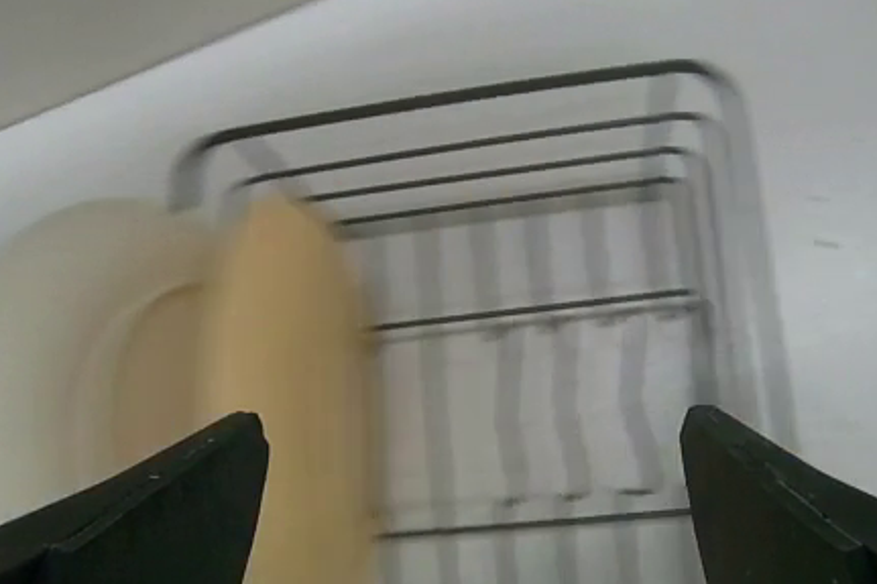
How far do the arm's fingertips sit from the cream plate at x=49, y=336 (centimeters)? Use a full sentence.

The cream plate at x=49, y=336 lies roughly 19.1 centimetres from the fingertips.

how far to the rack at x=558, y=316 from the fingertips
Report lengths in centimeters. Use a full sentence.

From the end effector fingertips to the rack at x=558, y=316 it is 29.4 centimetres.

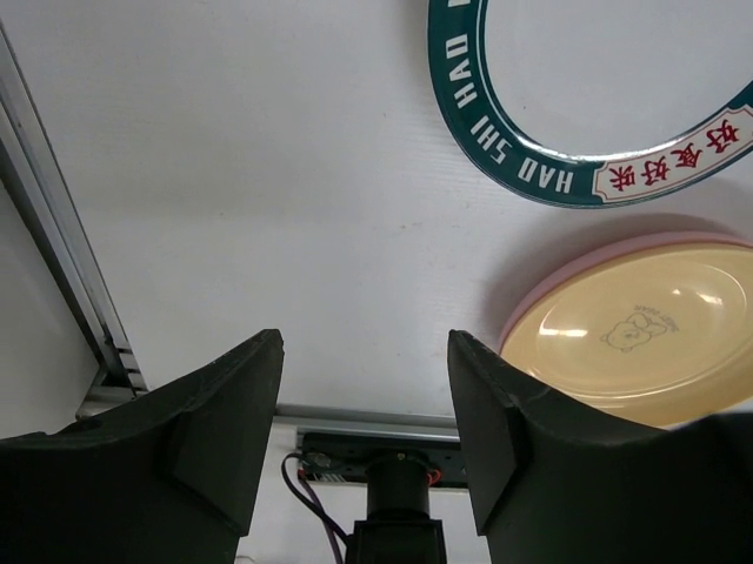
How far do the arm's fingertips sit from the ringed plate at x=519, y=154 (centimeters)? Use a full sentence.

The ringed plate at x=519, y=154 lies roughly 13.9 centimetres from the fingertips.

